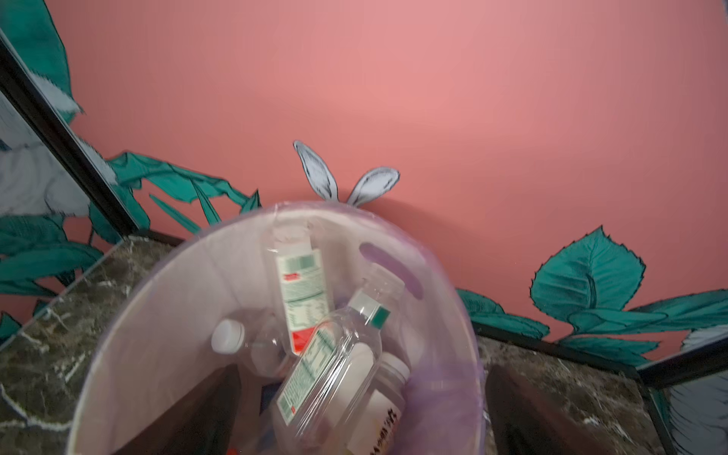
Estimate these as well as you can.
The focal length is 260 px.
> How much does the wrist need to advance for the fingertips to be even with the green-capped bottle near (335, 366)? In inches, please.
Approximately 3.4 in.
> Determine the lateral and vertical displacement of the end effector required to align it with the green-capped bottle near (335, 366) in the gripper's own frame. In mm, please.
19 mm to the left, then 105 mm down.
